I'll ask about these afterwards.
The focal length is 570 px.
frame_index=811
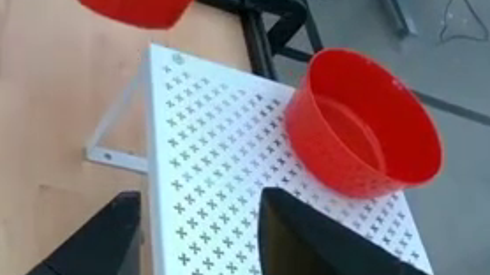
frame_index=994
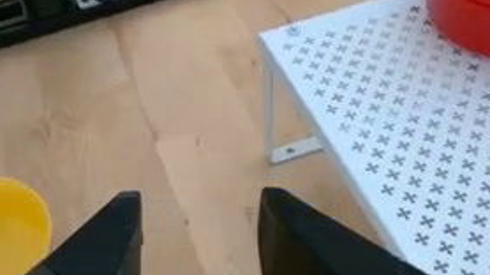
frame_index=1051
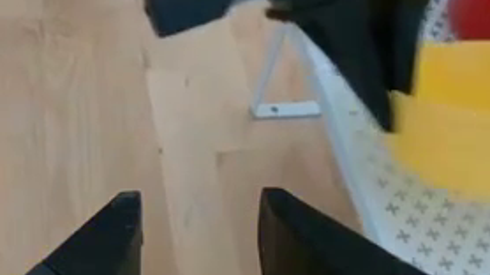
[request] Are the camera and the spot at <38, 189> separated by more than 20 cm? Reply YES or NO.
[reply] YES.
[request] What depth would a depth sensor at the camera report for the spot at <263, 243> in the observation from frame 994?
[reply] 10.5 cm.
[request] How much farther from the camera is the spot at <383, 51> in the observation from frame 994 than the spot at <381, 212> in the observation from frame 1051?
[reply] 8.2 cm.
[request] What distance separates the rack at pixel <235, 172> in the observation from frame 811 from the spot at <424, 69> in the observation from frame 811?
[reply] 276.8 cm.
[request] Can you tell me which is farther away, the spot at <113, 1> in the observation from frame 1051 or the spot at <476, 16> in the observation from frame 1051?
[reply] The spot at <113, 1> in the observation from frame 1051.
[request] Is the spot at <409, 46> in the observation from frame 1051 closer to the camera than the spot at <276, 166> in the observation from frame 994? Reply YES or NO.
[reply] YES.
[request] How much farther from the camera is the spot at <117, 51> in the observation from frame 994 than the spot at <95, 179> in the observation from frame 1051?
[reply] 17.0 cm.
